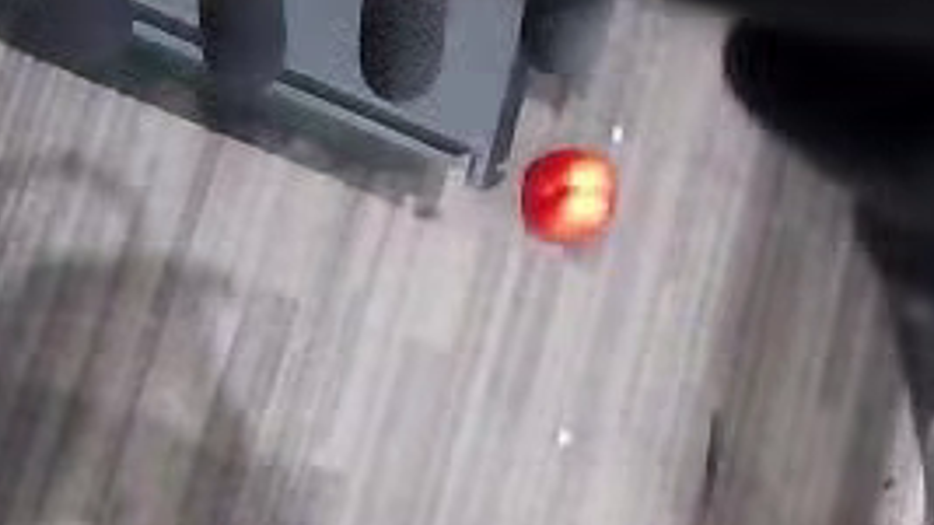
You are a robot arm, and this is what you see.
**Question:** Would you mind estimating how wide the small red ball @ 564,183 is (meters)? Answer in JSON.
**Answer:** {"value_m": 0.056}

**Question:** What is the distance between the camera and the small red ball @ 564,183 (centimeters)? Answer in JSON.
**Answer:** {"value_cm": 65.4}

